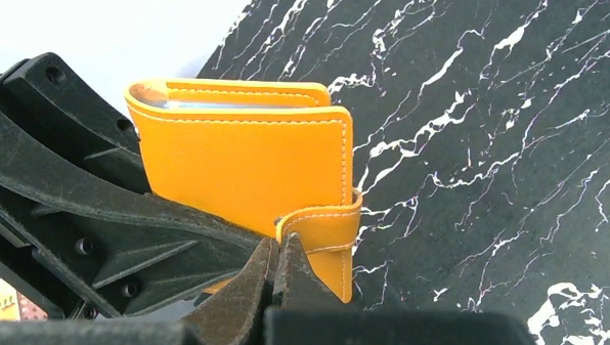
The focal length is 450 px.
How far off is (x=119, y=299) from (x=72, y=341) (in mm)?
170

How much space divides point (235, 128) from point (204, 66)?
60.1cm

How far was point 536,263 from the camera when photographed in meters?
0.353

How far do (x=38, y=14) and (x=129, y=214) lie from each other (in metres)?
0.567

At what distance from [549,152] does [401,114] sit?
5.81 inches

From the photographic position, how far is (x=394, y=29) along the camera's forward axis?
1.653 ft

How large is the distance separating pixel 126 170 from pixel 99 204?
0.085 feet

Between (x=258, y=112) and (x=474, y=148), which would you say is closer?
(x=258, y=112)

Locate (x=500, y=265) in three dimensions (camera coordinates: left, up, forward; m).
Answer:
(-0.165, -0.078, 0.368)

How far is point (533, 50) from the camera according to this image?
1.323 ft

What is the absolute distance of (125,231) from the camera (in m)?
0.175

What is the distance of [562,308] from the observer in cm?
33.4

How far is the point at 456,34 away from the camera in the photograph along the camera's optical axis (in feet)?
1.492

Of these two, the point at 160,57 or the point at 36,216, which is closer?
the point at 36,216

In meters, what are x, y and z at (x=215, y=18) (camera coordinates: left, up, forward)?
(0.140, 0.239, 0.703)

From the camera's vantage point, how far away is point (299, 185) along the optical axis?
0.156 m

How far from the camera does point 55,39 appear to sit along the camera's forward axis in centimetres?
62.3

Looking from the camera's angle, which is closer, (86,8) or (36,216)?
(36,216)

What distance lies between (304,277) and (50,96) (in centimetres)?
12.9

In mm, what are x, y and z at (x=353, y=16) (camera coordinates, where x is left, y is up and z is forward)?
(-59, 188, 546)

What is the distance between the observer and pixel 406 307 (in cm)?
40.7

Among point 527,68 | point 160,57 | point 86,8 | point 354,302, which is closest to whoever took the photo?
point 527,68

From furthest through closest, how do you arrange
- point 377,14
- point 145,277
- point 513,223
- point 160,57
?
point 160,57 > point 377,14 > point 513,223 > point 145,277
